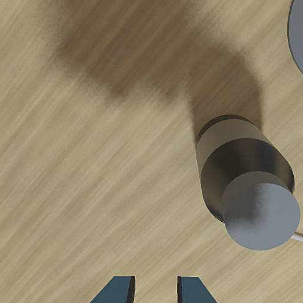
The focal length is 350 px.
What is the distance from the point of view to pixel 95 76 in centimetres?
22.4

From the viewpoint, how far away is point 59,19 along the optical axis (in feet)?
0.706

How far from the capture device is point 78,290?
27.5 centimetres

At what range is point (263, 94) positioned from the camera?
219 mm

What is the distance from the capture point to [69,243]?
262mm

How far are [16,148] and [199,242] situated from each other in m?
0.144

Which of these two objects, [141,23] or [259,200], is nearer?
[259,200]

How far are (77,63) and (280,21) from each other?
0.127 m

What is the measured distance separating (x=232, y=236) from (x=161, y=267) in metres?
0.135

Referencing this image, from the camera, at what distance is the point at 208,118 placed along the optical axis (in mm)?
227

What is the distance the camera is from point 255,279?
0.855ft

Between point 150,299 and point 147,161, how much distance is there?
0.113m

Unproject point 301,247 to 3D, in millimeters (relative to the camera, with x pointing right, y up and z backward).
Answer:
(109, -69, -250)

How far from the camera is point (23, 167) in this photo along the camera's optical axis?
247 mm

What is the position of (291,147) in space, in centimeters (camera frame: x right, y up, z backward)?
(9.2, 0.3, -22.8)

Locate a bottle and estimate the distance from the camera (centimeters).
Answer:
[247,183], 13.7 centimeters

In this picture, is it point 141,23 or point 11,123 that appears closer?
point 141,23
